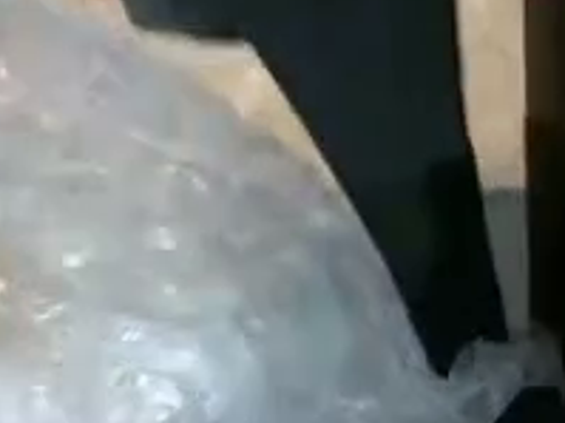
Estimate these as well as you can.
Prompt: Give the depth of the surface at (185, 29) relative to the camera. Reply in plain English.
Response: 0.100 metres.

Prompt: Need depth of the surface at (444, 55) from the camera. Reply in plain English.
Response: Close to 0.102 metres.

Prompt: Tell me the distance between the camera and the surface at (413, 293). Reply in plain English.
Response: That's 0.111 metres.

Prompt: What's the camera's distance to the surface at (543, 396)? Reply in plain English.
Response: Its depth is about 0.098 metres.

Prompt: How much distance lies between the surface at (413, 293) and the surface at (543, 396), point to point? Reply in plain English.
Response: Roughly 0.021 metres.

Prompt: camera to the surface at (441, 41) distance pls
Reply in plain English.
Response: Roughly 0.101 metres.

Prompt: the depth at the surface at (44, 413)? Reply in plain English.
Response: Approximately 0.132 metres.

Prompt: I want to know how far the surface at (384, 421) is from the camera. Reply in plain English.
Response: It's 0.116 metres away.

